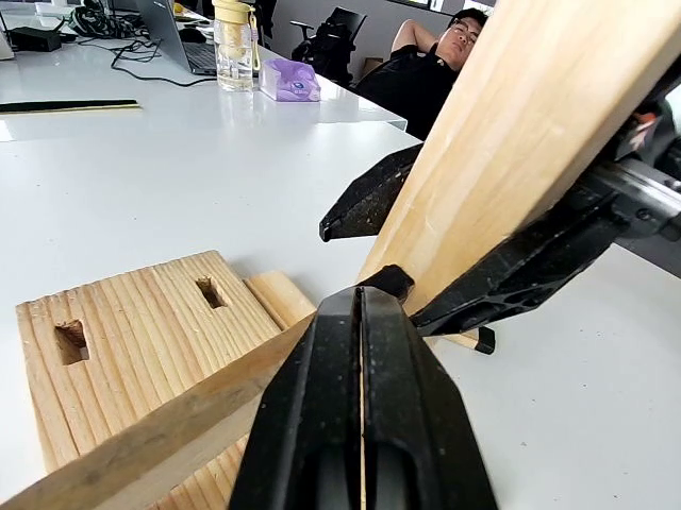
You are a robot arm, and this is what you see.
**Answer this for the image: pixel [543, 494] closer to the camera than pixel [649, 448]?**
Yes.

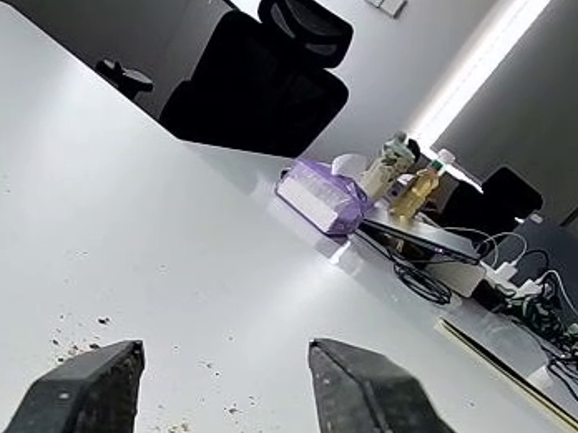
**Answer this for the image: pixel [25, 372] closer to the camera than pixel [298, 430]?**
Yes.

